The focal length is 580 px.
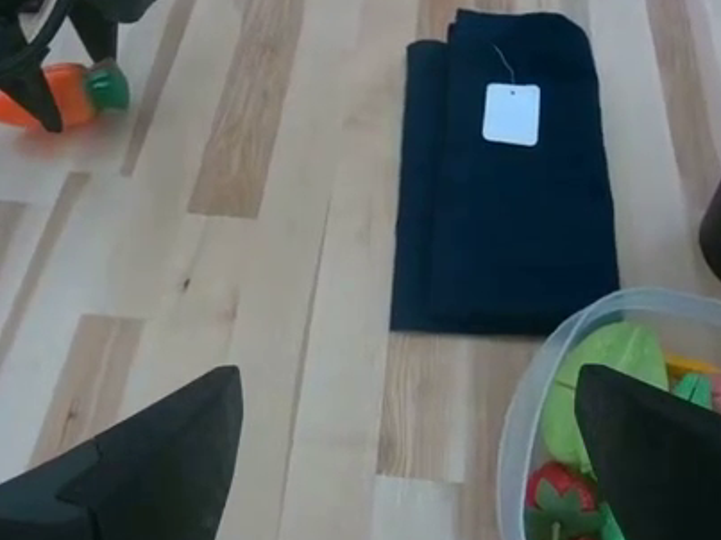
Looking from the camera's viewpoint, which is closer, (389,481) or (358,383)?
(389,481)

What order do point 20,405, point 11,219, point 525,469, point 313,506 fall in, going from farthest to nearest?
point 11,219
point 20,405
point 313,506
point 525,469

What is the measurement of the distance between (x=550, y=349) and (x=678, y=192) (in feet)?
0.551

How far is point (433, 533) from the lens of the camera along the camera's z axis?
273mm

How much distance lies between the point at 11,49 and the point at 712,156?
0.417 metres

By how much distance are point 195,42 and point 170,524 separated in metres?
0.438

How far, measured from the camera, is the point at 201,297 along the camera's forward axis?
1.110ft

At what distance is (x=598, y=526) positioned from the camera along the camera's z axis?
0.246 m

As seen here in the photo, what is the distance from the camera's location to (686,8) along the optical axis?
453 mm

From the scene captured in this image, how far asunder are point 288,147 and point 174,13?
0.566ft

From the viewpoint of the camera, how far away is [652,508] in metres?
0.082

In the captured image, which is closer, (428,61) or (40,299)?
(40,299)

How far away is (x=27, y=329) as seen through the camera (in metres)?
0.330

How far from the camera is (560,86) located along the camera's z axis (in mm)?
397

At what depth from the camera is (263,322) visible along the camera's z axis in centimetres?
33.0

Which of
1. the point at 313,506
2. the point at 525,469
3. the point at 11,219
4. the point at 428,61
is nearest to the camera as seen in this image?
the point at 525,469

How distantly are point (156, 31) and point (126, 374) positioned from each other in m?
0.280

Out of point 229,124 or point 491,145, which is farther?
point 229,124

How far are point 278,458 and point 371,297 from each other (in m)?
0.103

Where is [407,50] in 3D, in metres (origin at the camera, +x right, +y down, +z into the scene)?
(0.034, -0.159, 0.426)

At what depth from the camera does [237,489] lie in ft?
0.936

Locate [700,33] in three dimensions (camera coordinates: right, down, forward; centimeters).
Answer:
(25.5, -17.7, 43.9)

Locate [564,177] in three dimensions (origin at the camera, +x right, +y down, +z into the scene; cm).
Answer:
(12.6, -5.7, 36.2)
